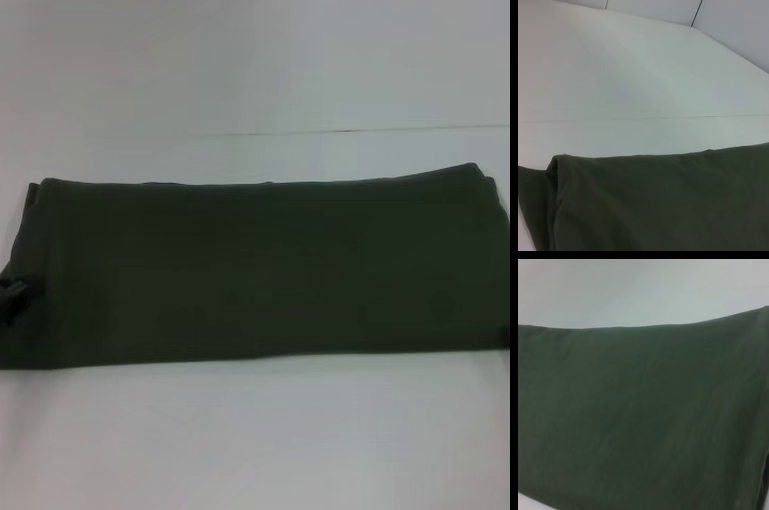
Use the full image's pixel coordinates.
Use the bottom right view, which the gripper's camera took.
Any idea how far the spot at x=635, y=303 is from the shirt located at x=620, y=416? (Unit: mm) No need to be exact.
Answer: Roughly 220 mm
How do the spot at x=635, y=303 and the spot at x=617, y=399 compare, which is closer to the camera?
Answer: The spot at x=617, y=399
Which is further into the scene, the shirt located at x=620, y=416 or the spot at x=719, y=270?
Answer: The spot at x=719, y=270
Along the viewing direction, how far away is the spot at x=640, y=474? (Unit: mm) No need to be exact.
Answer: Roughly 232 mm
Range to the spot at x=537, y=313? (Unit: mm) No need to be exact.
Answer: Roughly 542 mm
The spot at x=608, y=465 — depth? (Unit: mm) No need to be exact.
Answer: Roughly 249 mm
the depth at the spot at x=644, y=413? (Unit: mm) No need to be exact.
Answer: Roughly 281 mm
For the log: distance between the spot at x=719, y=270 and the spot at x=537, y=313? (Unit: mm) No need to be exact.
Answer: Roughly 305 mm
